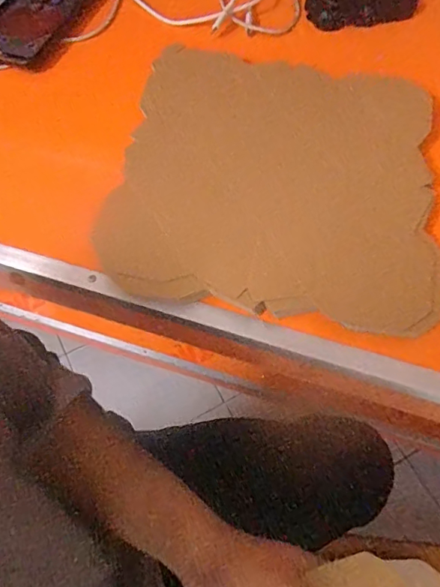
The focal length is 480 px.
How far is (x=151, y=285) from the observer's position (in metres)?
0.347

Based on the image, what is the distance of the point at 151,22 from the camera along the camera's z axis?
0.479 meters

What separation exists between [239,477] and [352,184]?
0.418m

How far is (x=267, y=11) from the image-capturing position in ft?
1.623

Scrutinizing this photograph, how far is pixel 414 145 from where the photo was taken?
404 mm

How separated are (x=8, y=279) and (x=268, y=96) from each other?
0.927 ft

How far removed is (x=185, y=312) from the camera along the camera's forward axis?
1.143 feet

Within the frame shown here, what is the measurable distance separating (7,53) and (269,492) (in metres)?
0.597

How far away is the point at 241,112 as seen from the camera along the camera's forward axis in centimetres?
43.5

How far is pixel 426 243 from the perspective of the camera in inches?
14.31

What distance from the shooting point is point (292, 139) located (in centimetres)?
43.7

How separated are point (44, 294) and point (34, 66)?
0.241 meters

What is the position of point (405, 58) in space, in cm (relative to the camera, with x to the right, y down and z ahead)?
(19.7, -25.3, 50.5)

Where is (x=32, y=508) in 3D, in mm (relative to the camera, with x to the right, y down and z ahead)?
(-136, 152, 352)

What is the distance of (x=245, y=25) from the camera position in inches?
18.36

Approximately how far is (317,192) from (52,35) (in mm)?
307

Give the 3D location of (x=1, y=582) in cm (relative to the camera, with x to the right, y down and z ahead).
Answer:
(-14.9, 19.4, 33.6)
